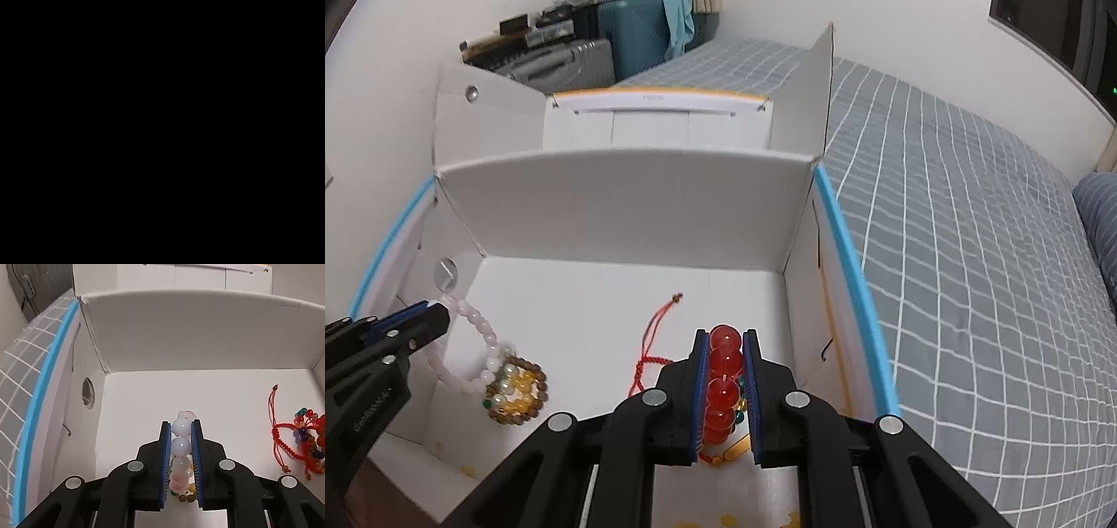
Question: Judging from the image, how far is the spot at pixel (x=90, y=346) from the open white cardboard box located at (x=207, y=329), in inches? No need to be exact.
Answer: 5in

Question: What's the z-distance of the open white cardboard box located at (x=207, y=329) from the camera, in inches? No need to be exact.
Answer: 8in

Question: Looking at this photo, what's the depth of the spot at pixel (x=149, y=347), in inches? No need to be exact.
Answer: 9in

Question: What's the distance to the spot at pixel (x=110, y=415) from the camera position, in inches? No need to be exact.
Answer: 9in

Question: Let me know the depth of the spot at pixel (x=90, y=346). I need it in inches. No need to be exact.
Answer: 8in

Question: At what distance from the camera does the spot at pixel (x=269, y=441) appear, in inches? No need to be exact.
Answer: 8in

